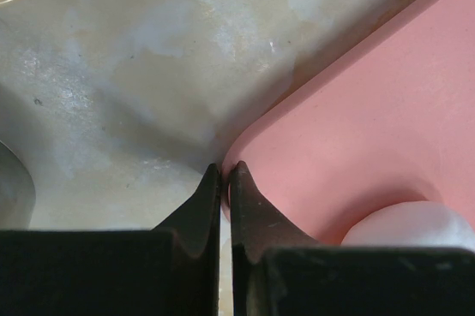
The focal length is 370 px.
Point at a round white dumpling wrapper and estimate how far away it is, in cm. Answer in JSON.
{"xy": [410, 224], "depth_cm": 16.2}
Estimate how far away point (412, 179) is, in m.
0.179
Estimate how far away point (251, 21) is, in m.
0.123
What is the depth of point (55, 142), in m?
0.129
